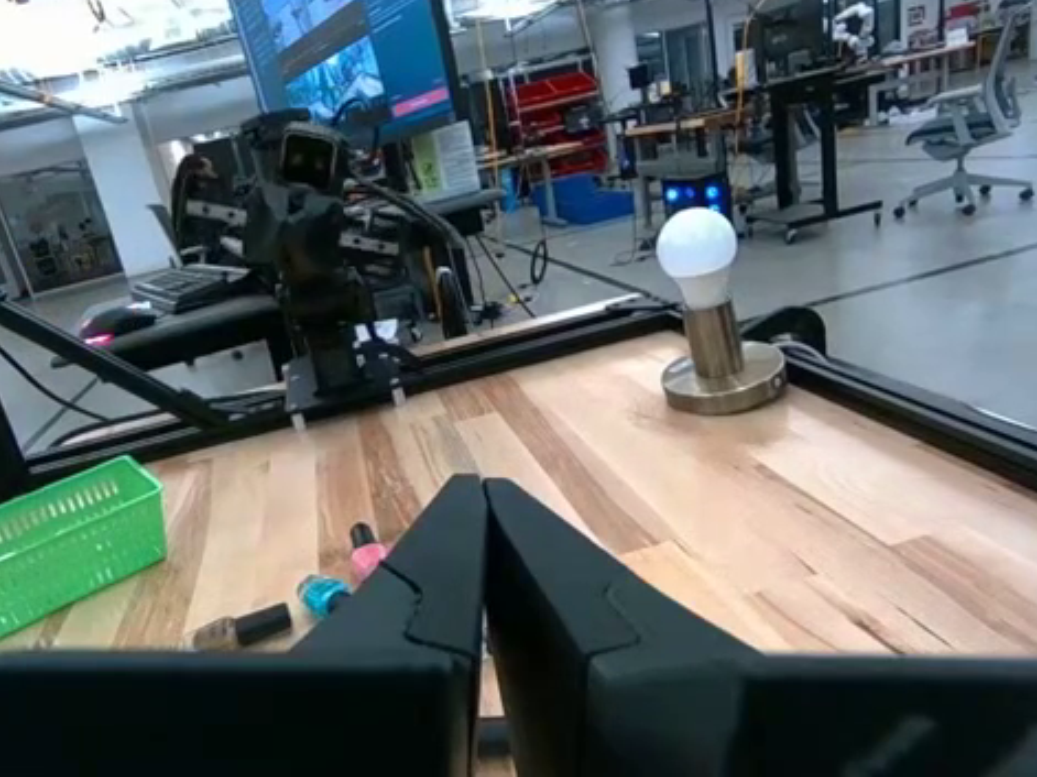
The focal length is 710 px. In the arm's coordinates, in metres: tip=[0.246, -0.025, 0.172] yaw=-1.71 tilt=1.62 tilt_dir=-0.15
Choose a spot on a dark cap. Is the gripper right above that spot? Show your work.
Dark cap: at (260, 624)
Spot straight below the gripper: below the picture
Offset right in the picture ≈ -0.142 m
Offset up in the picture ≈ 0.253 m
Picture right, in the arm's axes = (cos(yaw), sin(yaw)) = (cos(-1.71), sin(-1.71)) = (-0.139, -0.990)
Picture up, in the arm's axes = (-sin(yaw), cos(yaw)) = (0.990, -0.139)
Move = offset right * picture right + offset up * picture up = -0.142 * (-0.139, -0.990) + 0.253 * (0.990, -0.139) = (0.270, 0.105) m
Target = tip + move = (0.246, -0.025) + (0.270, 0.105) = (0.516, 0.080) m
Length of the move = sqrt(0.270^2 + 0.105^2) = 0.290 m
Lined up (within 0.02 m)? 0.290 >= 0.02, so no
